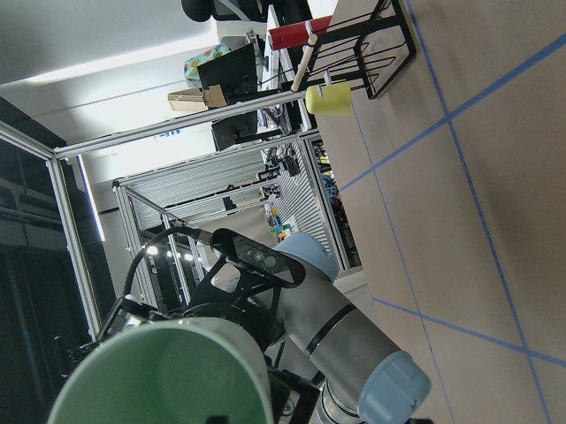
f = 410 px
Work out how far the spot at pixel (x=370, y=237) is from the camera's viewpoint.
125.0 centimetres.
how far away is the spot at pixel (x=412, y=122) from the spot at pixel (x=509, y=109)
27.1 centimetres.
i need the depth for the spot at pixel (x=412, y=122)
80.3 centimetres.
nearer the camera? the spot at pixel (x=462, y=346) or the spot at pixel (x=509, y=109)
The spot at pixel (x=509, y=109).
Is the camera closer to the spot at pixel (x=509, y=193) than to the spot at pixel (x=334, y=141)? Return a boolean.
True
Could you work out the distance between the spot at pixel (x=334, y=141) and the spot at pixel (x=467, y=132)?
70.4 centimetres.
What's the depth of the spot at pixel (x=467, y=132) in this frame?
64.3 centimetres.
